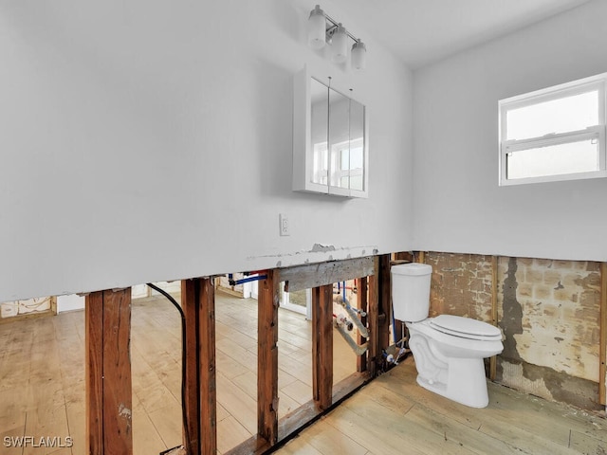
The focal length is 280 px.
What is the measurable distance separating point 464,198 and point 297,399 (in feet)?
6.42

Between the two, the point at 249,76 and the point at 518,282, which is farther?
the point at 518,282

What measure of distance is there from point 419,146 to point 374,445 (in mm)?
2235

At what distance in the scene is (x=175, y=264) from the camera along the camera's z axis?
1.08 m

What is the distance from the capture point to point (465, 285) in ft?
7.49

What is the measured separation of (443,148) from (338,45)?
131cm

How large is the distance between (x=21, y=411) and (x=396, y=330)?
2767 mm

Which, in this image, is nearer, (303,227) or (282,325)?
(303,227)

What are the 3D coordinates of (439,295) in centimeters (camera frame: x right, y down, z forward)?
(119, 59, 243)

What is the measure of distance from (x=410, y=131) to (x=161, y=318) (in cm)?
367

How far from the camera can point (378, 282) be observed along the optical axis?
227cm

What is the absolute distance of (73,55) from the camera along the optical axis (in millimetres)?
860

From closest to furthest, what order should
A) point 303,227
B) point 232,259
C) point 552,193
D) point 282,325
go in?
1. point 232,259
2. point 303,227
3. point 552,193
4. point 282,325

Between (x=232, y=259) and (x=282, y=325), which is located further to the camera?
(x=282, y=325)

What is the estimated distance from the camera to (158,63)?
1.03m

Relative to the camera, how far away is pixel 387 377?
2.18 metres

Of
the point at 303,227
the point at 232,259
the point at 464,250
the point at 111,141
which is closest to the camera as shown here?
the point at 111,141

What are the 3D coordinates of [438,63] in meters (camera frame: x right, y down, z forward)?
(1.14, -1.39, 2.35)

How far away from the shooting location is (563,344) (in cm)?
186

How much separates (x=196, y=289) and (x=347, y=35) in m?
1.74

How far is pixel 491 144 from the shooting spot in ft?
6.86

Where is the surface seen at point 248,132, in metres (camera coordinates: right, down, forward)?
(-0.26, -0.45, 1.31)

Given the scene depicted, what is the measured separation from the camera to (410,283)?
7.07ft
